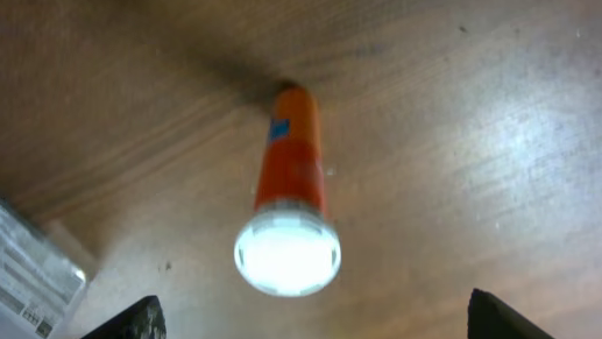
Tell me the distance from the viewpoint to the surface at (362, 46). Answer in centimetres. Around 21.9 cm.
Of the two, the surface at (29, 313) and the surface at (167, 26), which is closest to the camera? The nearer one is the surface at (167, 26).
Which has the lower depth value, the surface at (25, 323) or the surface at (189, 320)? Looks like the surface at (25, 323).
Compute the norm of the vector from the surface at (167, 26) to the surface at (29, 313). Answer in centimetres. Straight line: 21.6 cm.
